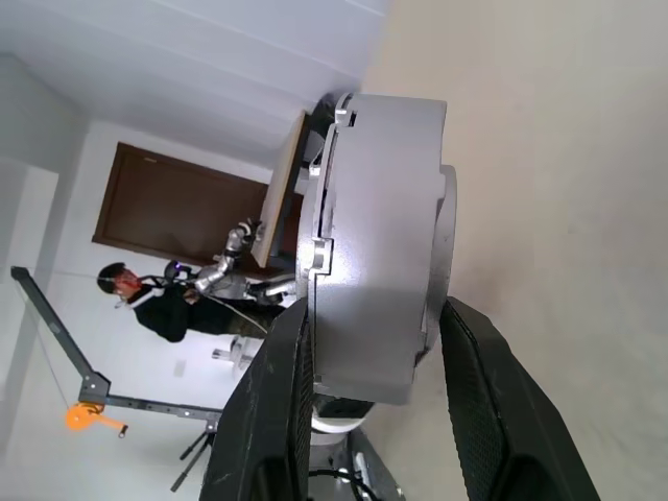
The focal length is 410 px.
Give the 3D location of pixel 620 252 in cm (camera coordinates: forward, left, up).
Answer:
(18.2, -13.1, -0.1)

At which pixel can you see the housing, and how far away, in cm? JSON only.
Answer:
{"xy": [376, 270], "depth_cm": 8.9}

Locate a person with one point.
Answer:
(157, 304)

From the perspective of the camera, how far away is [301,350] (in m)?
0.08

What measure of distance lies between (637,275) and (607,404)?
0.06 metres

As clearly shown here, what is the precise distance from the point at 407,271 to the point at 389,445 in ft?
1.01

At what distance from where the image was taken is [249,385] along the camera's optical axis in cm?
7.1

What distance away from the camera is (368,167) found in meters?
0.09

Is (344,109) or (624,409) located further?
(624,409)

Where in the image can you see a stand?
(85,412)

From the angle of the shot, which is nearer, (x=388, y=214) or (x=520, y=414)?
(x=520, y=414)

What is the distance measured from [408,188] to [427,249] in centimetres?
1.4

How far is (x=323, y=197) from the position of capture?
9.3 centimetres

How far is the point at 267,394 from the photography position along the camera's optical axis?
0.07 metres

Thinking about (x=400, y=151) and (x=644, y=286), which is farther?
(x=644, y=286)

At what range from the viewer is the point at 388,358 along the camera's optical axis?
0.09 metres

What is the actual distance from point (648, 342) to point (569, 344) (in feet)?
0.12

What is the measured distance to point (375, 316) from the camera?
0.09m

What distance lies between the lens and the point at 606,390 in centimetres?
17.3

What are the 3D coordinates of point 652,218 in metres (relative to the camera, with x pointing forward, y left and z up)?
(0.172, -0.137, 0.013)
